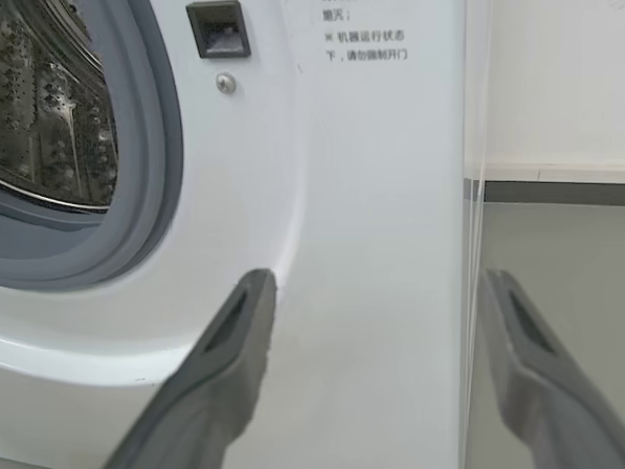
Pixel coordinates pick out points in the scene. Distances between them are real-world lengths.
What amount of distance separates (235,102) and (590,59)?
2.214 ft

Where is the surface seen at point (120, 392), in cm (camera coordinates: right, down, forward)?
(-14.8, 12.2, 41.1)

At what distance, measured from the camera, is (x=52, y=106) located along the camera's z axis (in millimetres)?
673

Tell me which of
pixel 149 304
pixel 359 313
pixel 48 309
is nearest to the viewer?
pixel 359 313

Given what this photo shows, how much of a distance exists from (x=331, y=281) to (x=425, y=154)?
90 mm

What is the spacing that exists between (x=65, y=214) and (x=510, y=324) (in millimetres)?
429

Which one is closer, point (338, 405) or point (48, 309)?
point (338, 405)

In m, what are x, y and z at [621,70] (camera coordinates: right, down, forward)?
(0.447, -0.240, 0.709)

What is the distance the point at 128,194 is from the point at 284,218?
9.1 cm

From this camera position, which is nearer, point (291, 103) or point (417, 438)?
point (291, 103)

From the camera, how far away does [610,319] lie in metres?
0.647

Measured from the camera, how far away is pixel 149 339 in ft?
1.285

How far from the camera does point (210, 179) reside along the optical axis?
27.5 centimetres

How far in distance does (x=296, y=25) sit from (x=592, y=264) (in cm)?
70.4

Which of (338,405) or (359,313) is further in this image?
(338,405)

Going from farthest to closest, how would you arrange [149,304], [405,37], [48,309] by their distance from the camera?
[48,309] > [149,304] > [405,37]

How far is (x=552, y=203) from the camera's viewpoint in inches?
34.29

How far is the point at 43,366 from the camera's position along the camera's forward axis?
43.5cm

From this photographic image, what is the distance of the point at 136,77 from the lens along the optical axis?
0.246 m

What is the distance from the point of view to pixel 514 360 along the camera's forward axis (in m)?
0.083

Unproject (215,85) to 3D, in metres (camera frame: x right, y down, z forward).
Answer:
(-0.043, -0.066, 0.237)

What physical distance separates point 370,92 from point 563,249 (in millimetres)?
693

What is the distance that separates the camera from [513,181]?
2.851 ft
